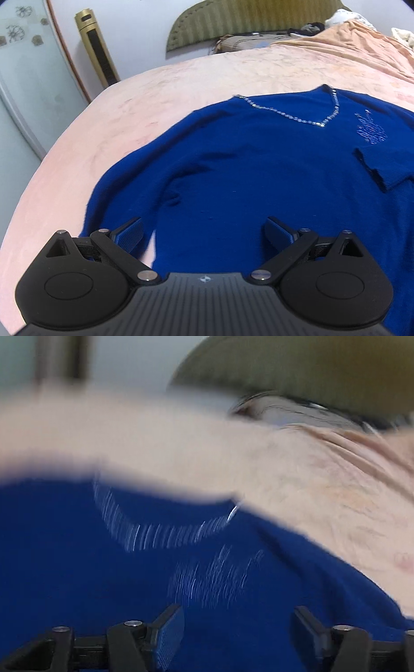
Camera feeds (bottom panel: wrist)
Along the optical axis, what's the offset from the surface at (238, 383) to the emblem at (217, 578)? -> -1206 mm
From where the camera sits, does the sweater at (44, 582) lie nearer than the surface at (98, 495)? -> Yep
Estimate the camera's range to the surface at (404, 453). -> 659 mm
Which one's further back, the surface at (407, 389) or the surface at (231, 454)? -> The surface at (407, 389)
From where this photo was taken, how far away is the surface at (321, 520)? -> 398 mm
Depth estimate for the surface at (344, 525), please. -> 392 mm
